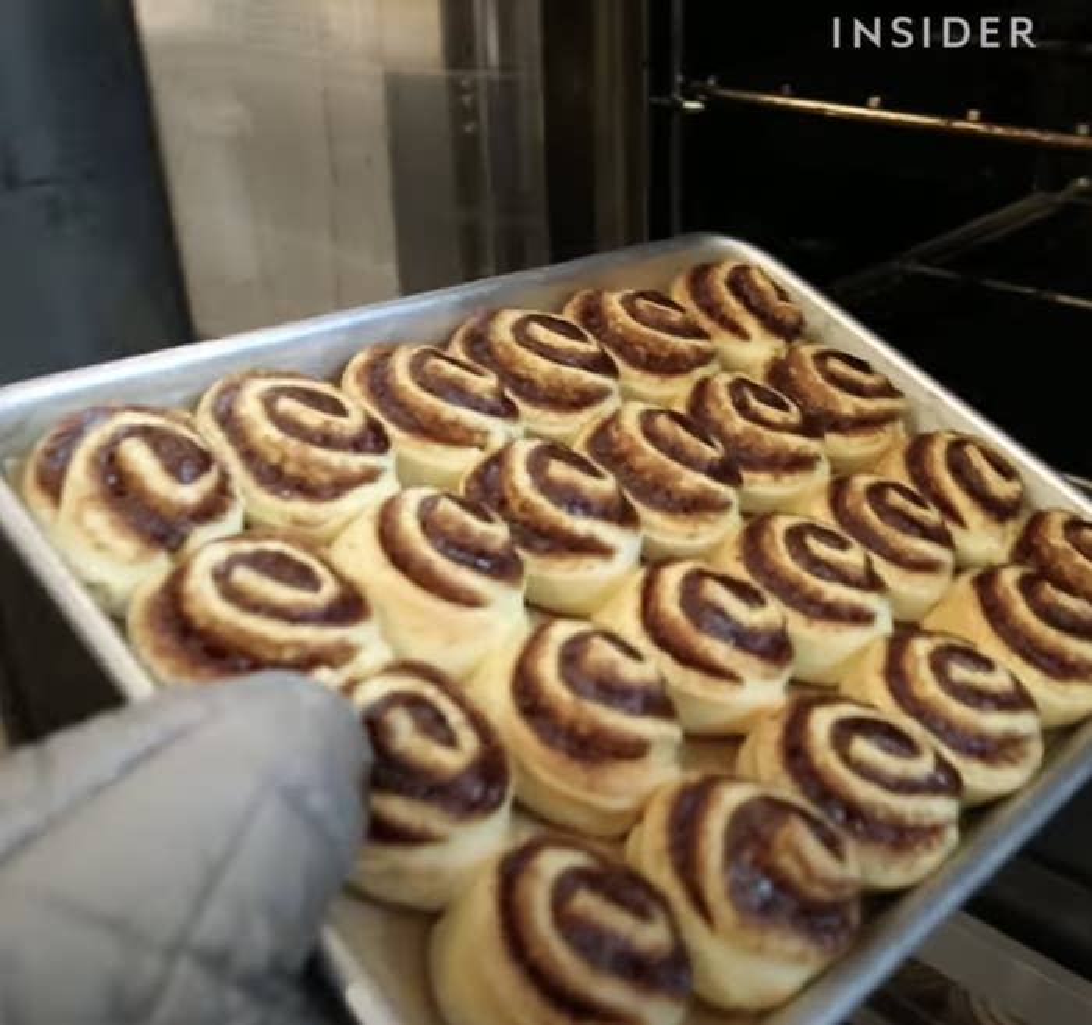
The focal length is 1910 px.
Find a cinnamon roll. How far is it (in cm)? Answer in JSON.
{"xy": [253, 615], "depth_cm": 62.2}
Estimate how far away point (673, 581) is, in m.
0.699
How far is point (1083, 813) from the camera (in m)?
0.759
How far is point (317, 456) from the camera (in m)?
0.704
